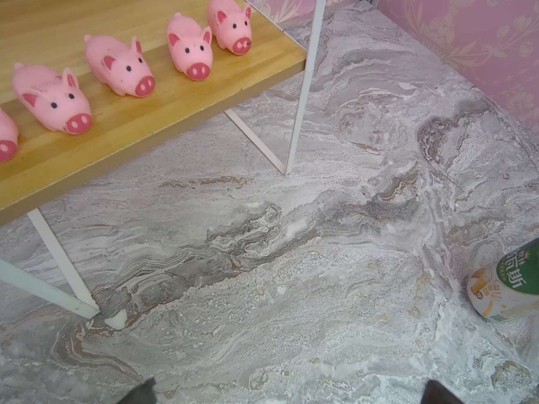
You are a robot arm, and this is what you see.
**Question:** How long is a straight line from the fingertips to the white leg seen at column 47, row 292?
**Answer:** 23.0 cm

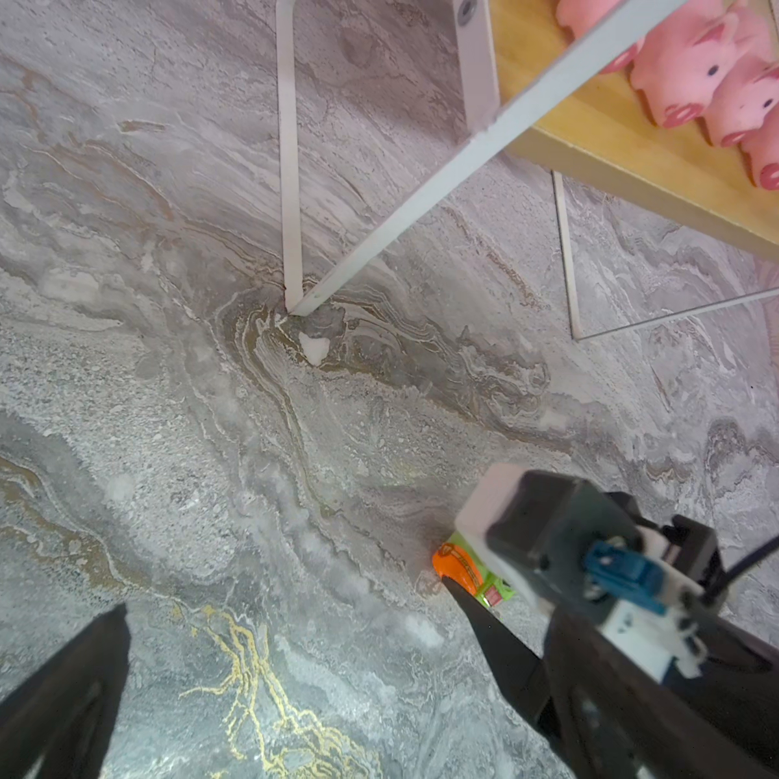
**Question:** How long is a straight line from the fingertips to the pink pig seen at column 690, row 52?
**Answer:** 20.6 cm

